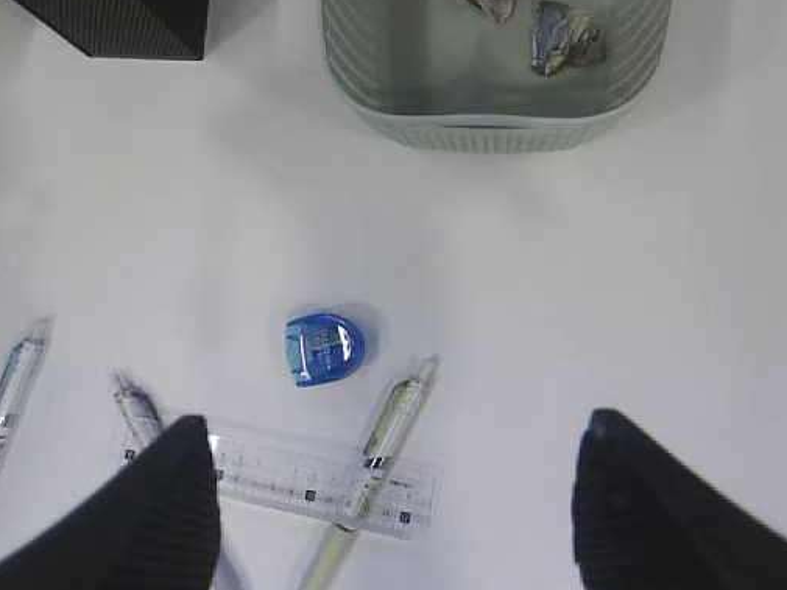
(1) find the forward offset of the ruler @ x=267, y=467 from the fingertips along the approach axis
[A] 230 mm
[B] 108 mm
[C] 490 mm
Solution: A
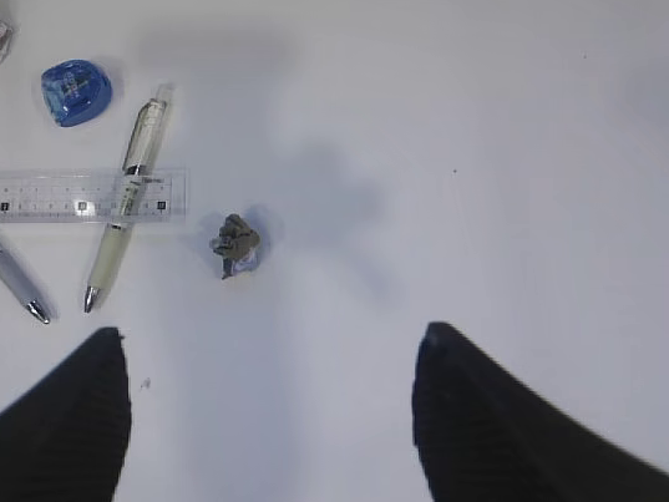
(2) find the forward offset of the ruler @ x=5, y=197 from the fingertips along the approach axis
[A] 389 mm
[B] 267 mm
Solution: B
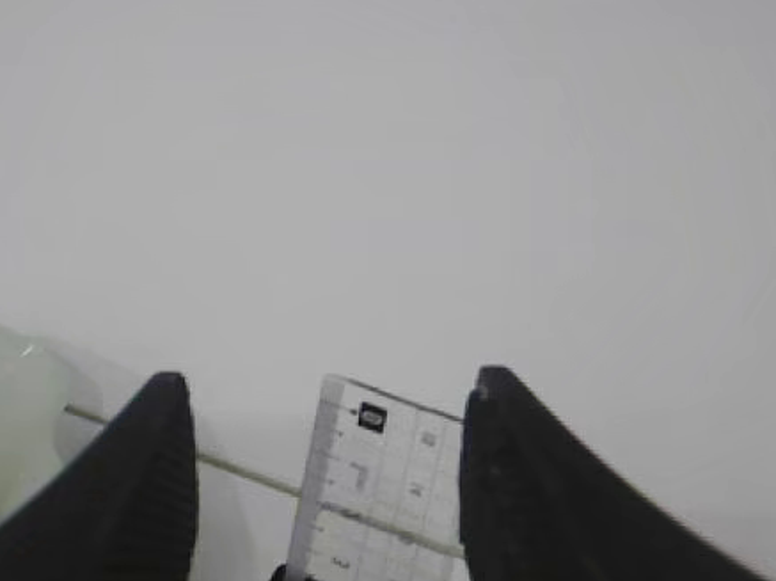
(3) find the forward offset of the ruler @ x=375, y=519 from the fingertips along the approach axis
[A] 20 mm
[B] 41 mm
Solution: A
